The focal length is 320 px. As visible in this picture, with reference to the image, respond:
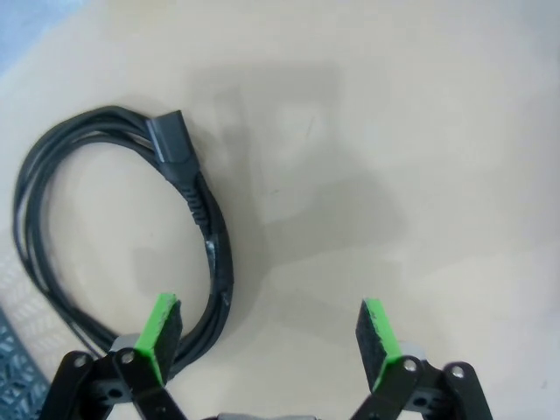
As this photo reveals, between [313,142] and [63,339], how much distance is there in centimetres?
23.9

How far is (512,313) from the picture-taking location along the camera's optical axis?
17.4 centimetres

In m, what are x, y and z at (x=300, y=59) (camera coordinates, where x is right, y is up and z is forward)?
(0.010, 0.079, 0.145)

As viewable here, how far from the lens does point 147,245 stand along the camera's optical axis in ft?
0.571

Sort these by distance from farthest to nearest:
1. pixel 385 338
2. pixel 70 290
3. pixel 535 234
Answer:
1. pixel 70 290
2. pixel 535 234
3. pixel 385 338

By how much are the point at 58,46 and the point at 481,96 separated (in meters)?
0.257

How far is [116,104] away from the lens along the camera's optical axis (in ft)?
0.506

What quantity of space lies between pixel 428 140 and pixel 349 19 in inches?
2.95

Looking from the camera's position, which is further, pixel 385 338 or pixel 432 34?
pixel 432 34

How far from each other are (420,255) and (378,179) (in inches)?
1.99

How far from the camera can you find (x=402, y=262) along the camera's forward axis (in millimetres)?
168

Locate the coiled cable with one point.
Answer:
(115, 235)

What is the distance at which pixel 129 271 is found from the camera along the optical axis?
0.589 ft

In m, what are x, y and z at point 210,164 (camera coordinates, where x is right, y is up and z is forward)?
(-0.036, 0.027, 0.160)

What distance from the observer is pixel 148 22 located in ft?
0.466

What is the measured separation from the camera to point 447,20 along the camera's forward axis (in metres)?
0.133

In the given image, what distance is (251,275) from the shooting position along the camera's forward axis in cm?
17.4

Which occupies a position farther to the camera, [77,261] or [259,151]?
[77,261]
